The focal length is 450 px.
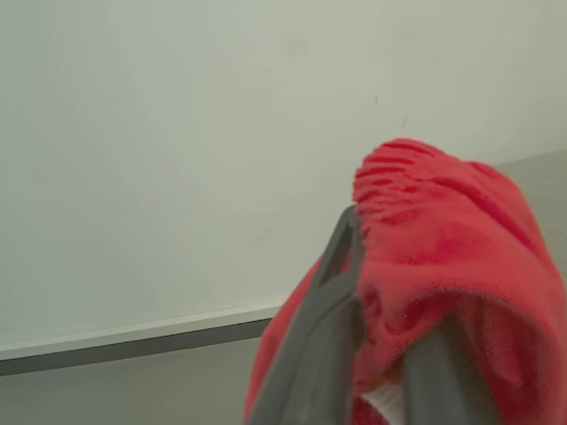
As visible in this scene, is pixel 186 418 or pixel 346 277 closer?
pixel 346 277

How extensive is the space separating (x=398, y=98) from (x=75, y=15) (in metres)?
0.384

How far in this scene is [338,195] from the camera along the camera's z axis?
0.628m

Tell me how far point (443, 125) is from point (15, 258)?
65.7 cm

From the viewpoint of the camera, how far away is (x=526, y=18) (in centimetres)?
47.4

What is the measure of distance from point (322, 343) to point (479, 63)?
54.0 cm

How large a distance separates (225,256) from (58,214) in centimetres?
23.5

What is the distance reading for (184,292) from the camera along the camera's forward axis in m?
0.755

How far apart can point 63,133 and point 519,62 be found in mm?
591

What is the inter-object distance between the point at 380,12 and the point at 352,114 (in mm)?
129

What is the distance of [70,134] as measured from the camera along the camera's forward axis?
63.7 cm

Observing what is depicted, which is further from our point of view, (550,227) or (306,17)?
(306,17)

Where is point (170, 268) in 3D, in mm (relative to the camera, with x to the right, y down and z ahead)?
(-166, 84, 731)

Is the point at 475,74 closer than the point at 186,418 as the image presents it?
Yes

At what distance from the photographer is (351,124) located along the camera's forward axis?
0.575m

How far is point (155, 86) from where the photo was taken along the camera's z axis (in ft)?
1.929

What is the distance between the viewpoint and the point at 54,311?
31.62 inches

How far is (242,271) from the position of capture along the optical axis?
0.719m

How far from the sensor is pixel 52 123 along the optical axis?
633 millimetres

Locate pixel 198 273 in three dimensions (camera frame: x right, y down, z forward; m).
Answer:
(-0.126, 0.093, 0.730)

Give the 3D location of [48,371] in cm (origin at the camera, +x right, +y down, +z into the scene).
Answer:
(-40.2, 27.6, 87.3)

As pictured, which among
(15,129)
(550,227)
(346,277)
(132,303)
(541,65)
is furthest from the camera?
(132,303)

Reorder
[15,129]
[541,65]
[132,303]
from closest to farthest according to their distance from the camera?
[541,65], [15,129], [132,303]
